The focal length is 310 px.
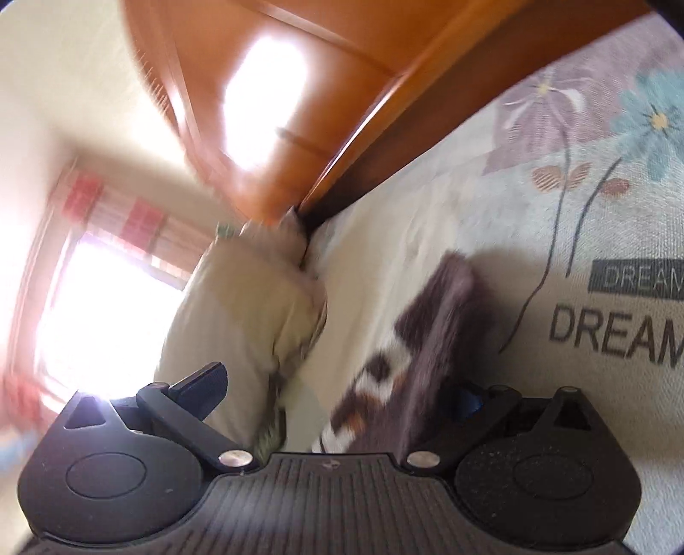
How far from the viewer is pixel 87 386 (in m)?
2.156

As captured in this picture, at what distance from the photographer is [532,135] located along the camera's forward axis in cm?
15.2

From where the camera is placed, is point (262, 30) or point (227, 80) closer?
point (262, 30)

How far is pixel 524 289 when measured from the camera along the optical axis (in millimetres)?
129

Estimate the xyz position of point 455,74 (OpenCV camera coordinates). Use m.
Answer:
(0.108, -0.189, 0.214)

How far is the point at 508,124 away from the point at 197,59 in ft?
1.604

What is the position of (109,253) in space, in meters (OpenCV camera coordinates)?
(-1.810, -0.323, 2.146)

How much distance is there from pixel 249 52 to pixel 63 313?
9.590ft

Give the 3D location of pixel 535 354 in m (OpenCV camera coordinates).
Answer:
(0.083, 0.025, 0.109)

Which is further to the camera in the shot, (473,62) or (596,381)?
(473,62)

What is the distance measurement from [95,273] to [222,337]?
2.465 meters

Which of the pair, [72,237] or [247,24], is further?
[72,237]

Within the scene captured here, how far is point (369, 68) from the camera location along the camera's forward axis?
27.0 centimetres

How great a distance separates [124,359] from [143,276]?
739 mm

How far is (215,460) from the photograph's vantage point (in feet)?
0.189

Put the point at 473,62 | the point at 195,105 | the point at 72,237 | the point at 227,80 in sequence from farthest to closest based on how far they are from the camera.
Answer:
the point at 72,237 > the point at 195,105 > the point at 227,80 > the point at 473,62

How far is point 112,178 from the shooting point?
6.661 feet

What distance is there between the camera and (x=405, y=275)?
0.871 ft

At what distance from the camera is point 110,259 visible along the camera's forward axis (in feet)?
7.139

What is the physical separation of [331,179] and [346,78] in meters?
0.271

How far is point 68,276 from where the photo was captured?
81.26 inches

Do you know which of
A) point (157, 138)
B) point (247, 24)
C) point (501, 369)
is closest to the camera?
point (501, 369)

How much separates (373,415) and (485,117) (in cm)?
25.2
